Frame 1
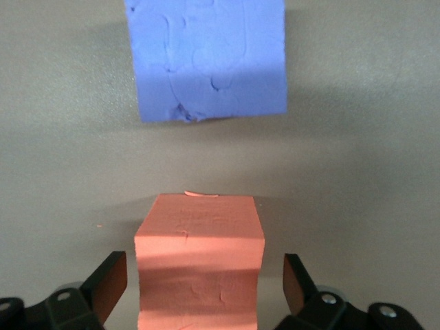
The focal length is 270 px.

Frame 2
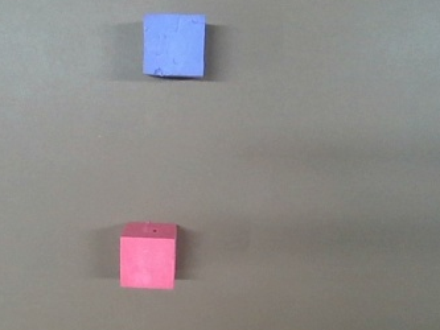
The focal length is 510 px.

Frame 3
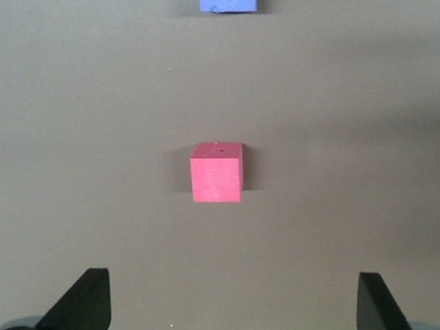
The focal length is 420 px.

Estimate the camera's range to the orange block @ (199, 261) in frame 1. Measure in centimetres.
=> 12.4
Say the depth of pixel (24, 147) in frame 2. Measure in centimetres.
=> 58.5
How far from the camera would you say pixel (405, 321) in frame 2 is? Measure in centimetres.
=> 64.2
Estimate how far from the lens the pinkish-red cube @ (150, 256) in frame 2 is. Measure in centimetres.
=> 55.1
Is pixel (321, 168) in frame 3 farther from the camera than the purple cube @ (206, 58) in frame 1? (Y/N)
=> Y
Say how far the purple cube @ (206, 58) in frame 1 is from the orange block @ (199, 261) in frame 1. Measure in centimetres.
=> 8.9
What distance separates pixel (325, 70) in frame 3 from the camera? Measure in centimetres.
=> 52.1
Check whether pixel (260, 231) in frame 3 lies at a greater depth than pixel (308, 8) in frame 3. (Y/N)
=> Y
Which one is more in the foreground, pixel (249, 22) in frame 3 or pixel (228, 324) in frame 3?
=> pixel (249, 22) in frame 3
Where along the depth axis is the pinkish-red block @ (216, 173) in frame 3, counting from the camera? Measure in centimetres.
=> 52.6
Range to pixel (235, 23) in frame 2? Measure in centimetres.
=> 57.9
